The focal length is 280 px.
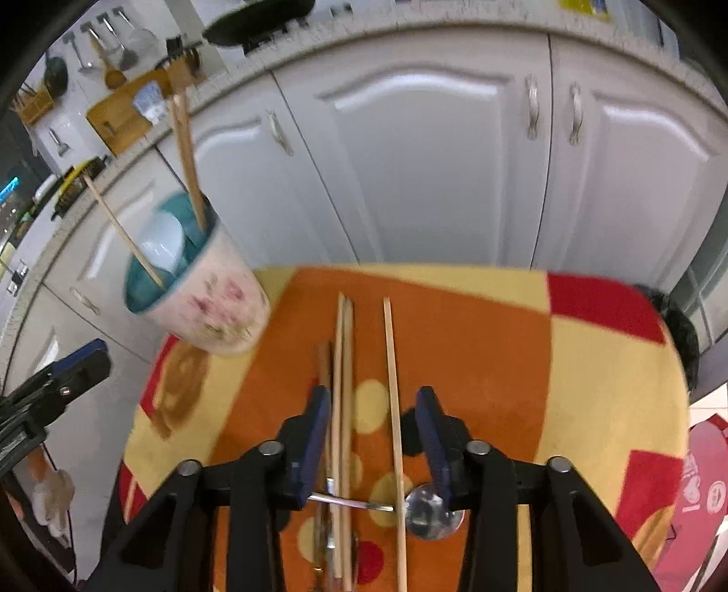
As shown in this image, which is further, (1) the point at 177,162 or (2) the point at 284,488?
(1) the point at 177,162

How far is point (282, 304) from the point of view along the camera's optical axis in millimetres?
285

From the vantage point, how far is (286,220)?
2.216ft

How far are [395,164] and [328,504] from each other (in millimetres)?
515

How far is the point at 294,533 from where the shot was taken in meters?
0.164

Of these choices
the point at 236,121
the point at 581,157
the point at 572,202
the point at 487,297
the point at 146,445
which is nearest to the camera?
the point at 487,297

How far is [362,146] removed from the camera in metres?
0.439

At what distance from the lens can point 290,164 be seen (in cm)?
51.0

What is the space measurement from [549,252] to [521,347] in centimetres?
45.1

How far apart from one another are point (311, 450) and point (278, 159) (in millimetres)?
597

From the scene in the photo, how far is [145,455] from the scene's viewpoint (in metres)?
0.234

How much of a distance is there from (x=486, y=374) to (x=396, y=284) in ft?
0.379

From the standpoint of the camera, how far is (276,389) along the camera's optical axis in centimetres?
23.5

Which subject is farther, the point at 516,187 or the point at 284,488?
the point at 516,187

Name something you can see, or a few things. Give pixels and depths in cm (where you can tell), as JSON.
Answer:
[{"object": "dark bin", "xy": [678, 342]}, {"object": "metal spoon", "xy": [427, 507], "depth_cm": 14.8}]

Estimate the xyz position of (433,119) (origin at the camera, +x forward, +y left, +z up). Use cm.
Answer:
(35.3, -10.8, 32.5)

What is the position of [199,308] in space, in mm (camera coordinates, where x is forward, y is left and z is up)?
(198, 134, 11)

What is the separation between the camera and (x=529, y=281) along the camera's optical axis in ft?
0.713
